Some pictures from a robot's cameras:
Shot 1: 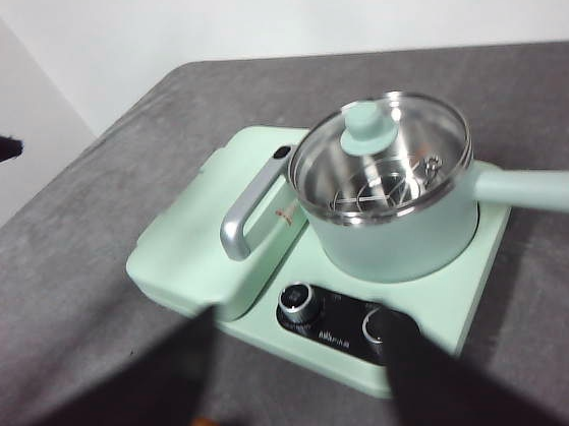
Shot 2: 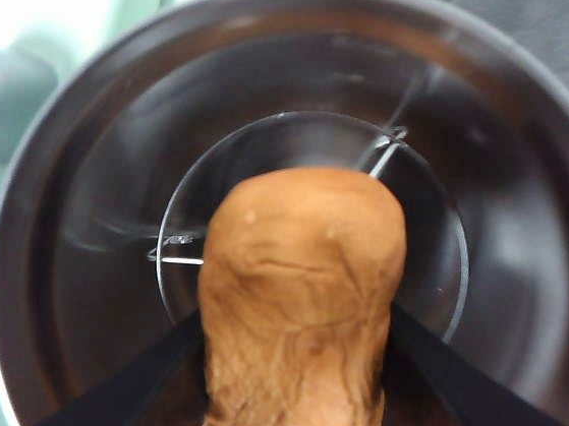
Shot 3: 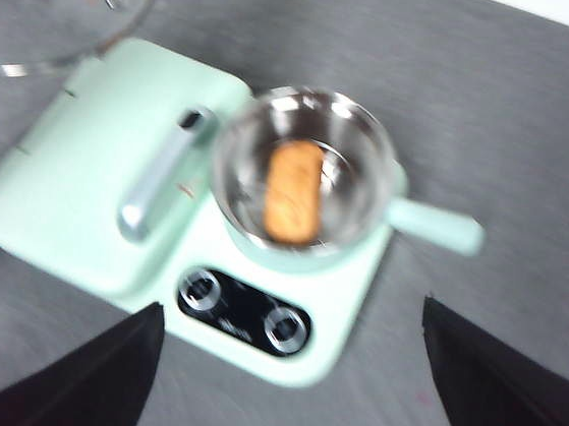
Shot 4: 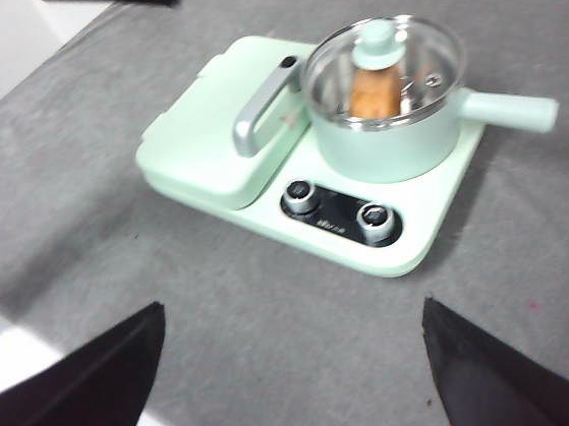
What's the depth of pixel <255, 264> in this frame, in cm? 52.1 centimetres.
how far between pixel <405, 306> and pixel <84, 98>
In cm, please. 64.9 centimetres.
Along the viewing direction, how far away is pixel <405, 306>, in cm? 45.2 centimetres.
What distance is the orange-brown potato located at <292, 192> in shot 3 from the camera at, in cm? 37.7 centimetres.
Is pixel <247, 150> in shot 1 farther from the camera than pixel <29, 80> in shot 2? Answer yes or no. Yes.
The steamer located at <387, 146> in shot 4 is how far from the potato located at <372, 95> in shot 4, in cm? 5.5 centimetres.
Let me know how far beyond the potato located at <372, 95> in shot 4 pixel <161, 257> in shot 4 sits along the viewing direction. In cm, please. 12.0 centimetres.
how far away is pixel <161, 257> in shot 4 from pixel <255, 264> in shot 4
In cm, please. 12.3 centimetres.
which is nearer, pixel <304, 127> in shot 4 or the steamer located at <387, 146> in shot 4 The steamer located at <387, 146> in shot 4.
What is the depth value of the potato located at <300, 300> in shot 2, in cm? 9.1 centimetres.
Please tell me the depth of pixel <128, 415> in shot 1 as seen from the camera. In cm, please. 7.4 centimetres.
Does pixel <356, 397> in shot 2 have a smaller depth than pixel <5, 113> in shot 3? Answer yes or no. Yes.
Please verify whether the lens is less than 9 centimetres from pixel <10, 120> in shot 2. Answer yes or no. No.
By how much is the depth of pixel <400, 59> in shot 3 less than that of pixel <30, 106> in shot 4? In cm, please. 23.0 centimetres.
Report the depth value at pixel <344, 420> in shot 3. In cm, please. 44.5 centimetres.
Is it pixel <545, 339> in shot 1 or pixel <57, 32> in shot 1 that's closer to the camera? Pixel <545, 339> in shot 1.
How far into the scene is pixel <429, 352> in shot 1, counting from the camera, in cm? 9.1 centimetres.
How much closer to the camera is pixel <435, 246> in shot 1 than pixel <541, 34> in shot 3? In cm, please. 23.3 centimetres.
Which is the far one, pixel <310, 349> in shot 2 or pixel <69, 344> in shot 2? Pixel <69, 344> in shot 2.
